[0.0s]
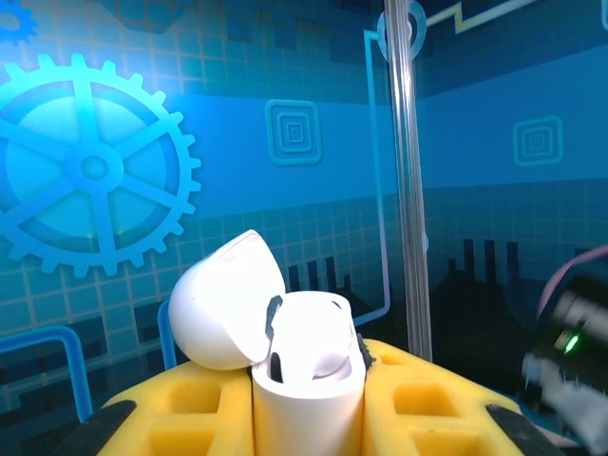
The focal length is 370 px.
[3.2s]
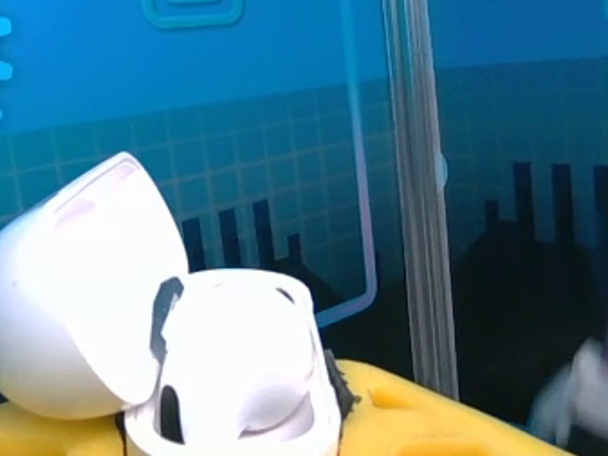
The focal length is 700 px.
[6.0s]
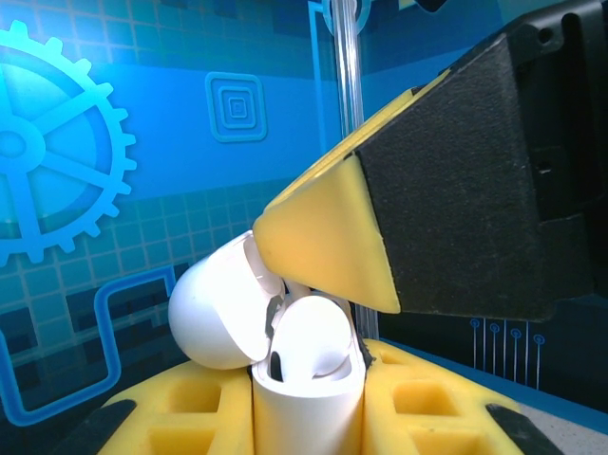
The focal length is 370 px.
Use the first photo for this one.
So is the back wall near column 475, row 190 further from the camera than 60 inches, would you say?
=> No.
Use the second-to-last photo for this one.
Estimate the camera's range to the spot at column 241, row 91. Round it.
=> 27 inches.
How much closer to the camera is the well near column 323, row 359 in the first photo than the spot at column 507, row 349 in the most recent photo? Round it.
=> 24 inches.
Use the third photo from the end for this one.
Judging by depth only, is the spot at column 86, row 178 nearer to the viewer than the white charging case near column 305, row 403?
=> No.
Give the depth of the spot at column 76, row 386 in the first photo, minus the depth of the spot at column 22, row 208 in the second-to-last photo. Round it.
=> -3 inches.
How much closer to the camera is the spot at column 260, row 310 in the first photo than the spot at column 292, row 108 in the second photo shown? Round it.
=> 26 inches.
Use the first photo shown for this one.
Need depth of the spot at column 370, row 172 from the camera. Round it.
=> 31 inches.
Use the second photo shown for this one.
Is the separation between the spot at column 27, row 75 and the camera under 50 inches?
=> Yes.
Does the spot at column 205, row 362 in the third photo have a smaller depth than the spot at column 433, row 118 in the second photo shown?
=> Yes.
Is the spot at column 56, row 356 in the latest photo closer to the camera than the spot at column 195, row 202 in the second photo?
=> Yes.
